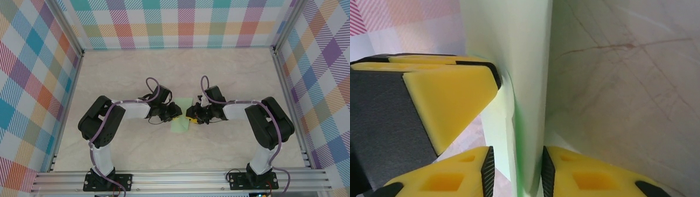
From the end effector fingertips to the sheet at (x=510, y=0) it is 0.064 meters.
